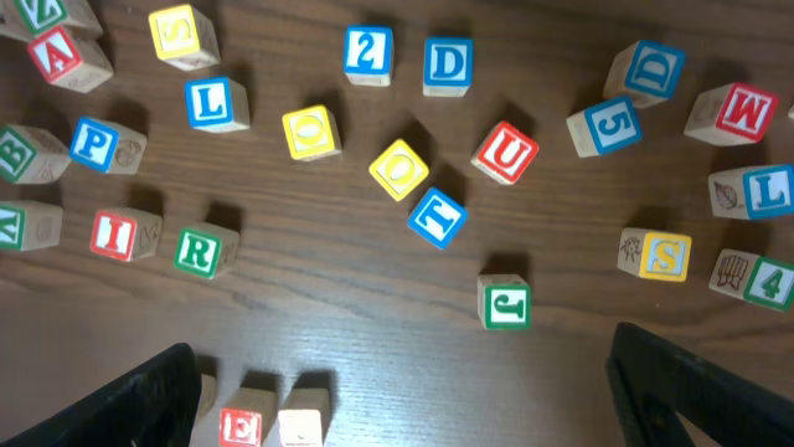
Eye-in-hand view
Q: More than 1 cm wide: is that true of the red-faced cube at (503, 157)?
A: Yes.
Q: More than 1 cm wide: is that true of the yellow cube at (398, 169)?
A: Yes.
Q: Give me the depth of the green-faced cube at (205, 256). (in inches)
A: 10.8 in.
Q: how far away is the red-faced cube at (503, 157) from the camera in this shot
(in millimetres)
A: 257 mm.
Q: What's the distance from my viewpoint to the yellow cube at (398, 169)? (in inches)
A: 10.3 in.
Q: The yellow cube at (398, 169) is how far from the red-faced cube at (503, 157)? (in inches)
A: 2.6 in.
